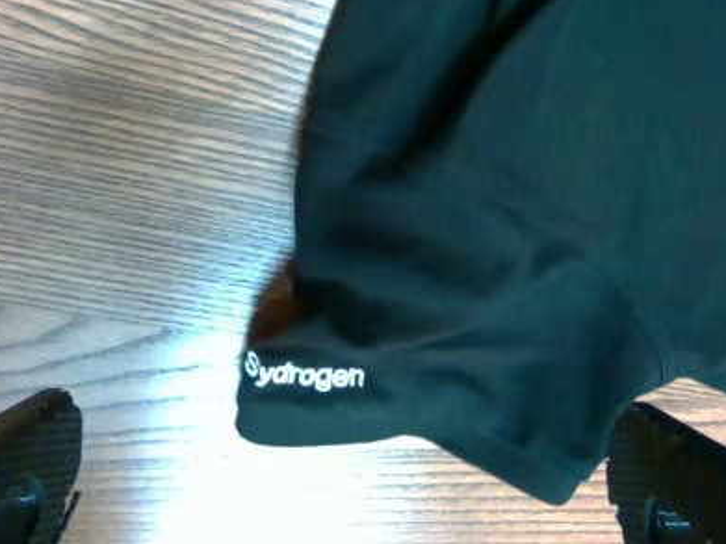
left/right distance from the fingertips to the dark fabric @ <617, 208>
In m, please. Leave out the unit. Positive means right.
0.106
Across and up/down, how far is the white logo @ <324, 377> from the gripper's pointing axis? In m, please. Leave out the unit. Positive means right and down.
-0.009, 0.088
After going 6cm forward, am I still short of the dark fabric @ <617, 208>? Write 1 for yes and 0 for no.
1
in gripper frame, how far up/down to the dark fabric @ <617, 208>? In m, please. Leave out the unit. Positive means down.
0.032
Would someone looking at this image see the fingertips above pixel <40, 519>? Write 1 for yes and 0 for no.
1
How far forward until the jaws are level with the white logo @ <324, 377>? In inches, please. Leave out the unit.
4.3
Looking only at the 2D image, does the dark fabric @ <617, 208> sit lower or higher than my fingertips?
higher
